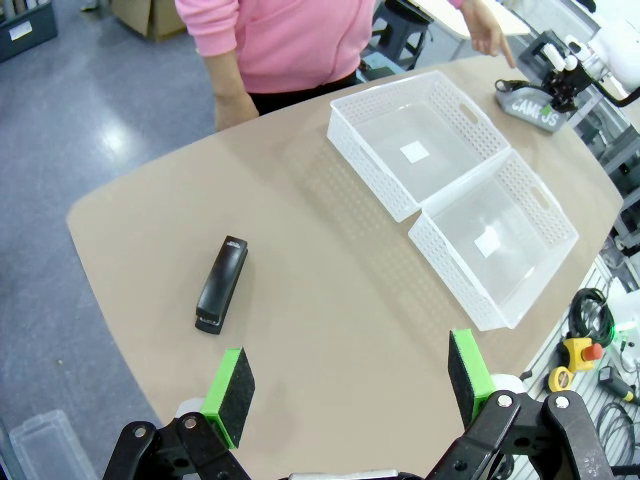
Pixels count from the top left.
line length pixel [142, 194] to the small black stapler at pixel [221, 284]: 7.9 inches.
pixel [370, 60] to pixel [283, 135] dist: 44.3 inches.
estimated depth of the small black stapler at pixel [221, 284]: 15.8 inches.
pixel [209, 203] or pixel [554, 155] in front: Pixel [209, 203].
